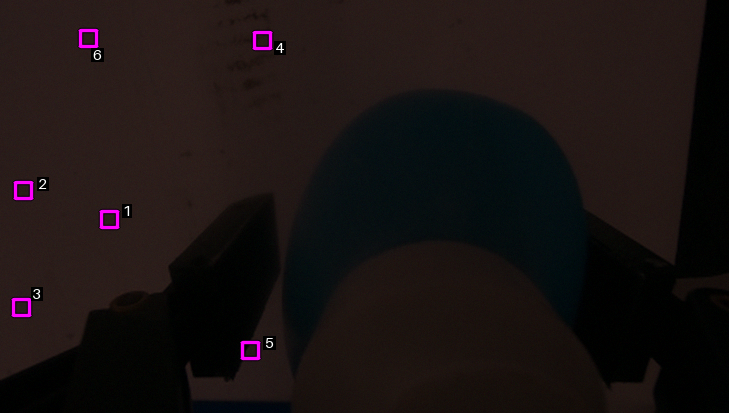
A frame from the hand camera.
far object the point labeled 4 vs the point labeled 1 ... the point labeled 1
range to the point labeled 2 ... 24.6 cm
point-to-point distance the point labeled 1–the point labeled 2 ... 6.1 cm
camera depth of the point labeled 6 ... 21.6 cm
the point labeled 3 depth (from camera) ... 27.1 cm
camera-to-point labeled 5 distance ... 26.3 cm
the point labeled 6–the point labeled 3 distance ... 20.1 cm
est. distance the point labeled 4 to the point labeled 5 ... 20.3 cm
